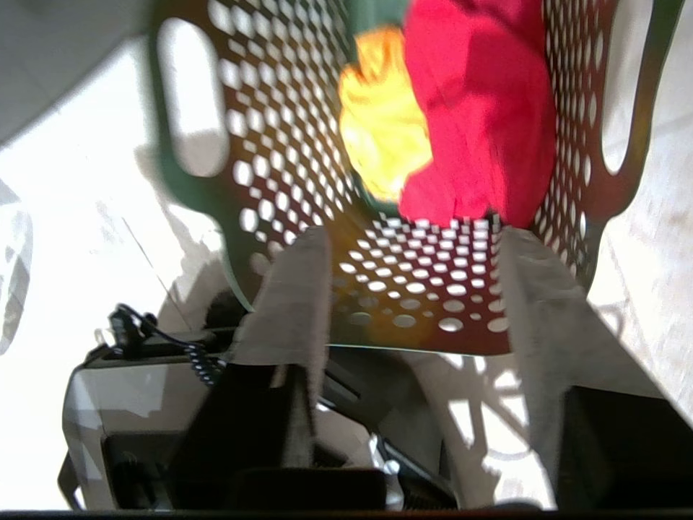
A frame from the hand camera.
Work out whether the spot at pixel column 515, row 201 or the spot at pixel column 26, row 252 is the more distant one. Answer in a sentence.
Between the spot at pixel column 515, row 201 and the spot at pixel column 26, row 252, the one lying at greater depth is the spot at pixel column 26, row 252.
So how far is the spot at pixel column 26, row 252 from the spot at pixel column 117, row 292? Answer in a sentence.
The distance separating the spot at pixel column 26, row 252 and the spot at pixel column 117, row 292 is roughly 0.194 m.
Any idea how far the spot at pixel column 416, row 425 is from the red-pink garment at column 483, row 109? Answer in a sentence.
The estimated distance from the red-pink garment at column 483, row 109 to the spot at pixel column 416, row 425 is 0.410 m.
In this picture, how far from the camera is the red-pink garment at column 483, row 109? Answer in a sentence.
The red-pink garment at column 483, row 109 sits 0.455 m from the camera.
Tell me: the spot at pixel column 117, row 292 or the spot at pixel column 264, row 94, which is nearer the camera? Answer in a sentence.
Comparing the spot at pixel column 117, row 292 and the spot at pixel column 264, row 94, the smaller distance from the camera belongs to the spot at pixel column 264, row 94.
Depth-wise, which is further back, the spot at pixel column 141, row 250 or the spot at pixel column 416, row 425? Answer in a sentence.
Comparing how far the spot at pixel column 141, row 250 and the spot at pixel column 416, row 425 are from the camera, the farther is the spot at pixel column 141, row 250.
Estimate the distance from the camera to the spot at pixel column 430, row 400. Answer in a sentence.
In this image, the depth of the spot at pixel column 430, row 400 is roughly 0.713 m.
